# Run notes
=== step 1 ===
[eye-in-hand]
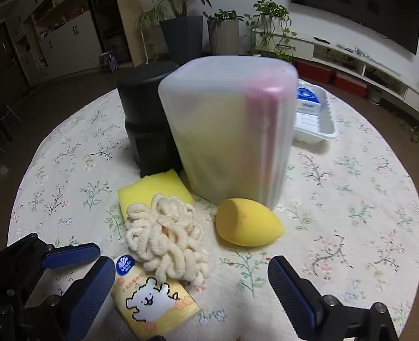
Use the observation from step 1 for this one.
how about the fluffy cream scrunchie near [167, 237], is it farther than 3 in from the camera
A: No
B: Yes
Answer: B: Yes
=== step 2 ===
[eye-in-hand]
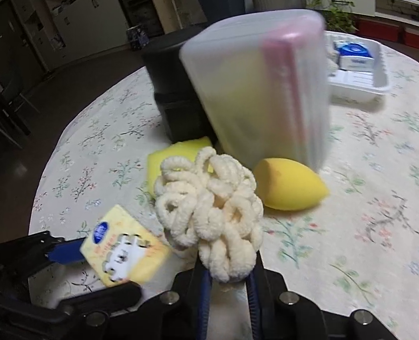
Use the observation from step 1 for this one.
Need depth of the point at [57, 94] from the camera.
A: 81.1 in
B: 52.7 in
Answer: A: 81.1 in
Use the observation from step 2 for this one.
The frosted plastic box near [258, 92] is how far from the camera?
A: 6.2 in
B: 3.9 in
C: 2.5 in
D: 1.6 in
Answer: A: 6.2 in
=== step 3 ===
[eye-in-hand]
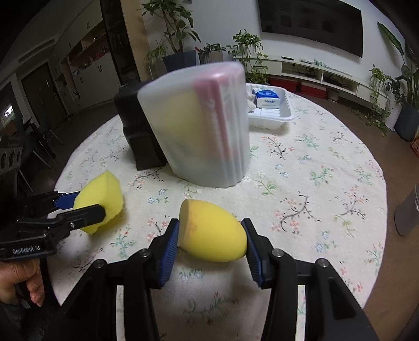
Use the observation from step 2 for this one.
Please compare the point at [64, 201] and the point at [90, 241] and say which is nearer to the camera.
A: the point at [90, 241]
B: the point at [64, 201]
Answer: A: the point at [90, 241]
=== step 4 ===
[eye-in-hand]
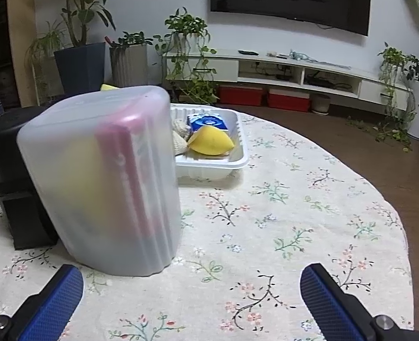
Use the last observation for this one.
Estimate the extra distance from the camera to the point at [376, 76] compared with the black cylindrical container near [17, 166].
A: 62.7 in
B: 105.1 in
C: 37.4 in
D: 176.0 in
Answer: A: 62.7 in
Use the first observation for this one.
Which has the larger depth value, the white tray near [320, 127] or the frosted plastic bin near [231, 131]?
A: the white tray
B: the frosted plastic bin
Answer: A: the white tray
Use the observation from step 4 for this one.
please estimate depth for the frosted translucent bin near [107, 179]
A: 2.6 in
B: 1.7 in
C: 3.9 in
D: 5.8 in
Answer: D: 5.8 in
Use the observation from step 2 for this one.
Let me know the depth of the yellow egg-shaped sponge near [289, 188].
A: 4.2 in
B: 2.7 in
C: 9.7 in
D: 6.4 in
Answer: D: 6.4 in
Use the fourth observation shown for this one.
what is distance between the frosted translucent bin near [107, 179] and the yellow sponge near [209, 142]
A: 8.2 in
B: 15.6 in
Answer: A: 8.2 in
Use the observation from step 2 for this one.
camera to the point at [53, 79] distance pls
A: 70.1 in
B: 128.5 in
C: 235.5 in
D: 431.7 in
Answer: B: 128.5 in
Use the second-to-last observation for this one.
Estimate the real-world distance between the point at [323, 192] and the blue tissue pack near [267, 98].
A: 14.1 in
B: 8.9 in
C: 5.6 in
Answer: B: 8.9 in
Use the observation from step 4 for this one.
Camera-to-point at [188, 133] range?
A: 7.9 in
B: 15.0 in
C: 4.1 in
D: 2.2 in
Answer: B: 15.0 in
